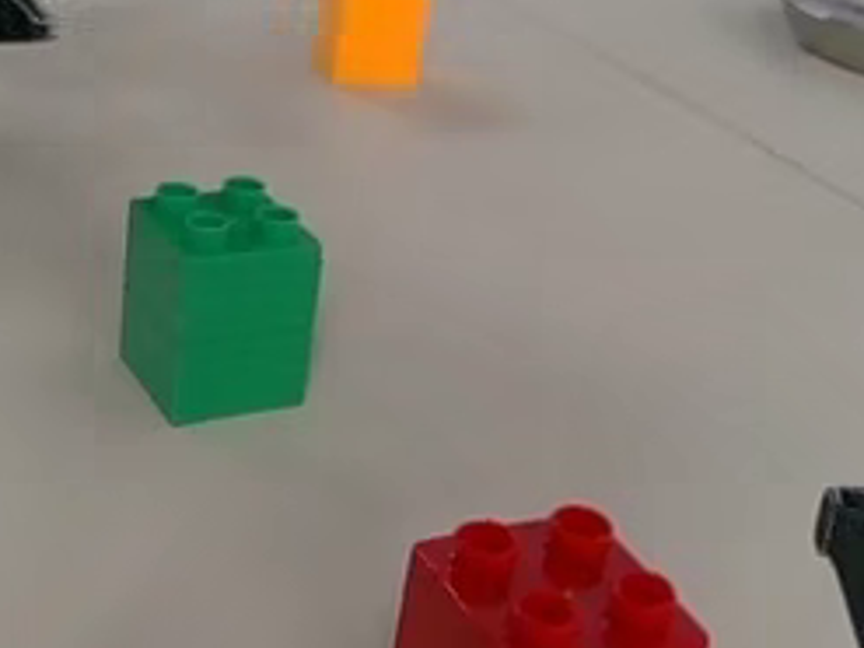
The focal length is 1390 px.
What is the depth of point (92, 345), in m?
0.312
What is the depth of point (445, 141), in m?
0.447
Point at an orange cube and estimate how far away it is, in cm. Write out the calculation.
Location: (376, 5)
Opposite edges: (324, 16), (429, 22)
Apparent size = √((429 − 324)² + (22 − 16)²) = 105 px
True size ≈ 3.8 cm
Distance from the camera = focal length × true size / apparent size = 1390 × 3.8 / 105 = 50.3 cm
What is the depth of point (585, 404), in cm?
31.0
